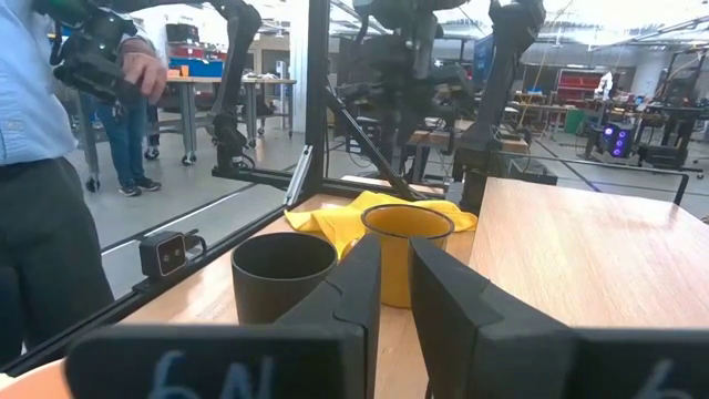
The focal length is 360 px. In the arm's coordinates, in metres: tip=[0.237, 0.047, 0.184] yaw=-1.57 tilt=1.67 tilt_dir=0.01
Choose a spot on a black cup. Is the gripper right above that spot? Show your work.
Black cup: at (284, 262)
Where the gripper would land: below the picture
Offset right in the picture ≈ -0.062 m
Offset up in the picture ≈ 0.171 m
Picture right, in the arm's axes = (cos(yaw), sin(yaw)) = (cos(-1.57), sin(-1.57)) = (0.001, -1.000)
Picture up, in the arm's axes = (-sin(yaw), cos(yaw)) = (1.000, 0.001)
Move = offset right × picture right + offset up × picture up = -0.062 × (0.001, -1.000) + 0.171 × (1.000, 0.001) = (0.171, 0.062) m
New position = tip + move = (0.237, 0.047) + (0.171, 0.062) = (0.408, 0.109) m
Length of the move = √(0.171² + 0.062²) = 0.182 m
Lined up (within 0.02 m)? 0.182 ≥ 0.02, so no
